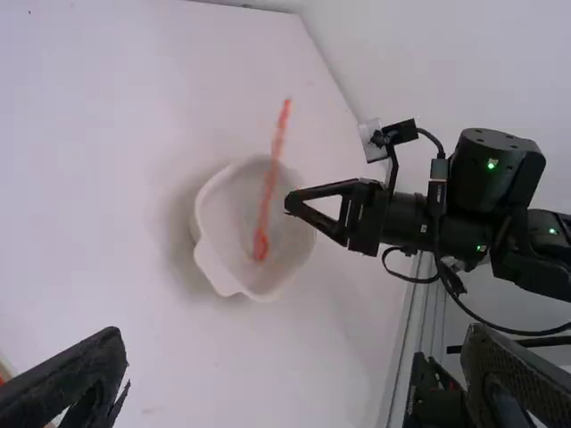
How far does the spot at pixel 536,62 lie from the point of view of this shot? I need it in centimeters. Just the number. 73.2
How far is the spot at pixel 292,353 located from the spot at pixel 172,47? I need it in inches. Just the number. 16.5
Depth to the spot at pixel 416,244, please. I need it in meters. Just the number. 0.346
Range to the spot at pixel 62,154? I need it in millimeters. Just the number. 294
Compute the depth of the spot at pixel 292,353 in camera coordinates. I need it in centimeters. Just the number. 42.0
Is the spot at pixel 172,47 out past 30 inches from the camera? no
